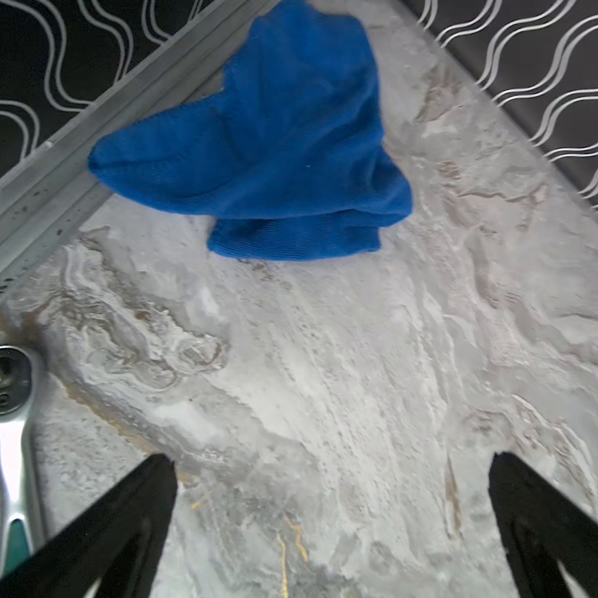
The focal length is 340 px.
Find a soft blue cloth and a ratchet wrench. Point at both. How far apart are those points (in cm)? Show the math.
Soft blue cloth: at (269, 155), depth ≈ 21.3 cm
Ratchet wrench: at (5, 414), depth ≈ 15.4 cm
Gap across the image ≈ 17.2 cm
Depth gap = 21.3 - 15.4 = 5.9 cm
Total distance = √(gap across the image² + depth gap²) = √(17.2² + 5.9²) = 18.2 cm
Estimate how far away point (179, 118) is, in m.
0.213
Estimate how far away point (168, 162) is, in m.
0.205
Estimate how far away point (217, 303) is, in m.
0.207
